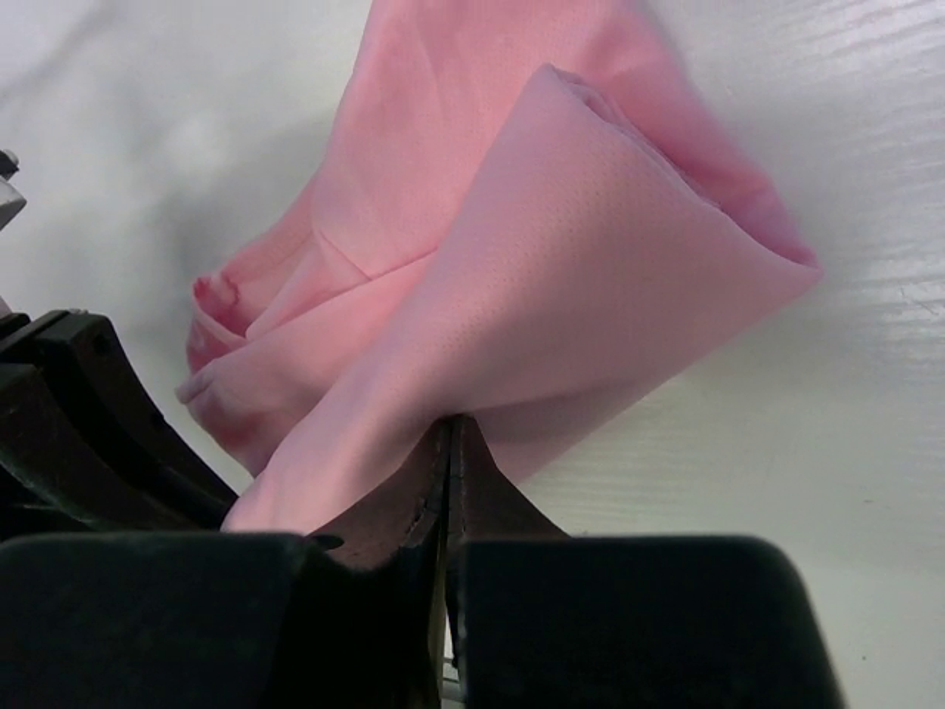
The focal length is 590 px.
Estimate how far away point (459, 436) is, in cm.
12.8
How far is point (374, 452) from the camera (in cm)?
14.8
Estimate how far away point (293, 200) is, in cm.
22.5
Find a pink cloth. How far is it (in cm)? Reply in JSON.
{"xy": [520, 240], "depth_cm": 12.8}
